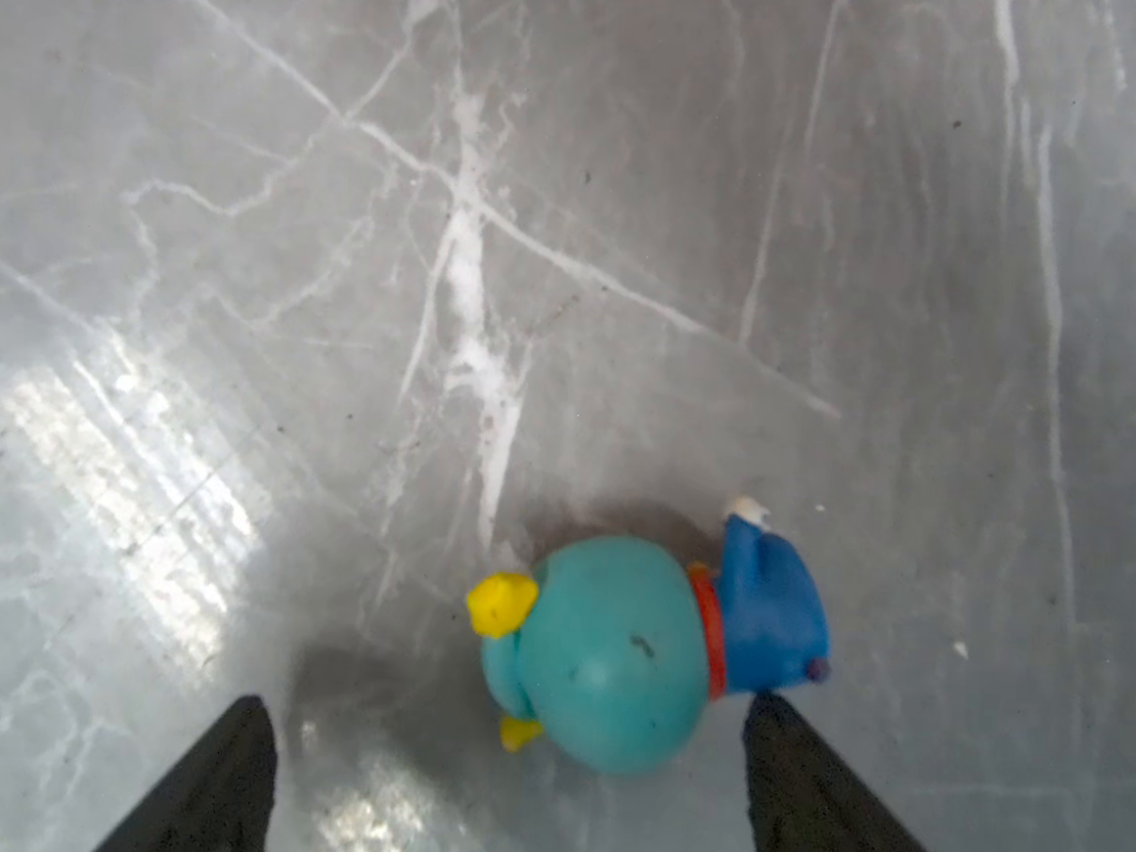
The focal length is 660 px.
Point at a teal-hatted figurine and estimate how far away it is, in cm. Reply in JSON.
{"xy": [624, 639], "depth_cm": 8.7}
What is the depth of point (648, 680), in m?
0.086
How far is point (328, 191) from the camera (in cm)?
10.4
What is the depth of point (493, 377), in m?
0.107
